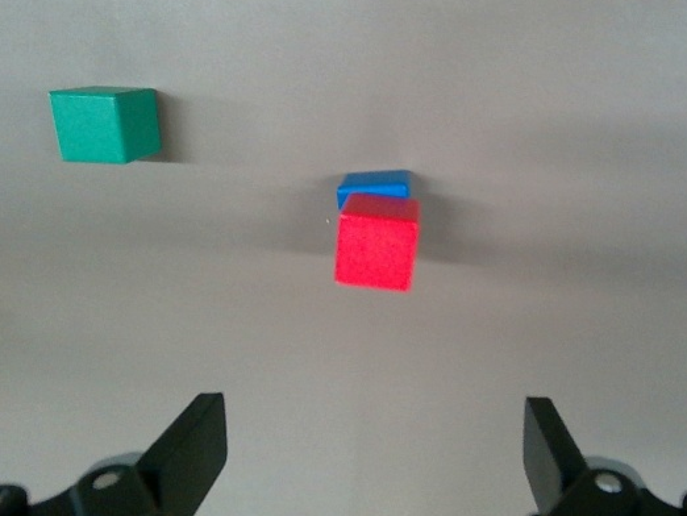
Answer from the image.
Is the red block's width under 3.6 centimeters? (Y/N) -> N
